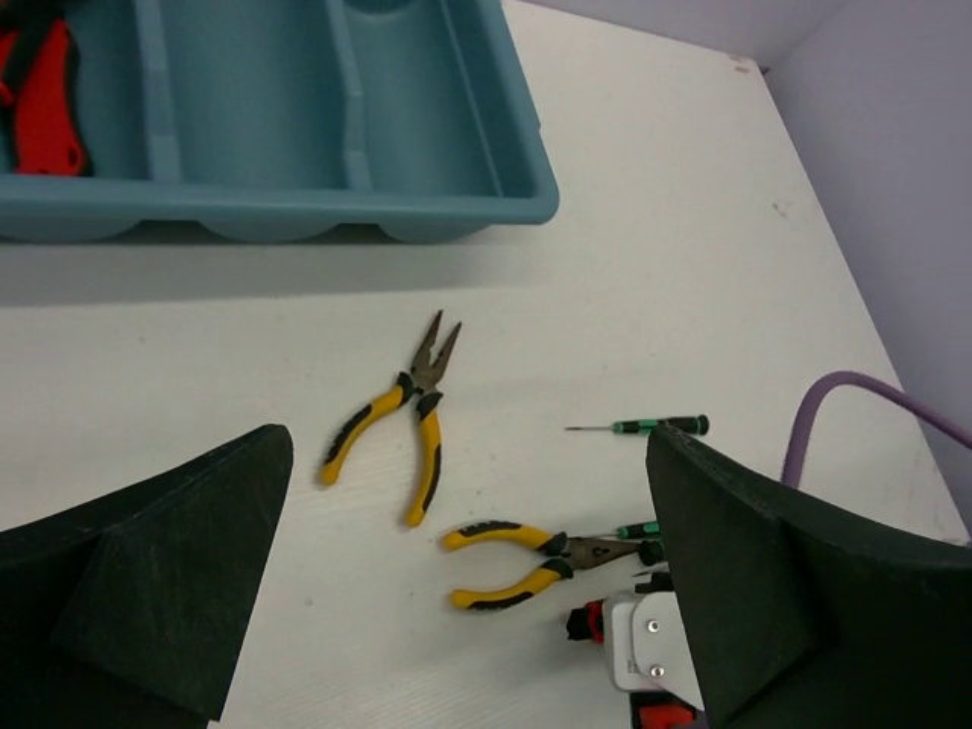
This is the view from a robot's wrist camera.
Which way should the tray at (261, 120) be pushed to move it toward the middle of the photo, left or right? right
Is the tray at (261, 120) closer to the image's right edge than to its left edge? no
